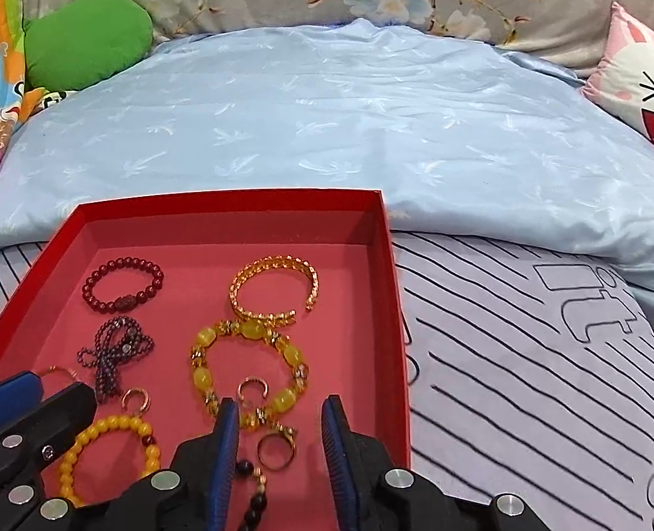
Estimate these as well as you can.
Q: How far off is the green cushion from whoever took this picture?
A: Close to 613 millimetres.
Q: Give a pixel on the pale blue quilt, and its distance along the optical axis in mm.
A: (336, 143), 338 millimetres
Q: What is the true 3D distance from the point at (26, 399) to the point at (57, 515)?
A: The distance is about 95 millimetres.
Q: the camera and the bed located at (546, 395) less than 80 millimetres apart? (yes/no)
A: no
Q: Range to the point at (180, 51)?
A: Depth: 727 millimetres.
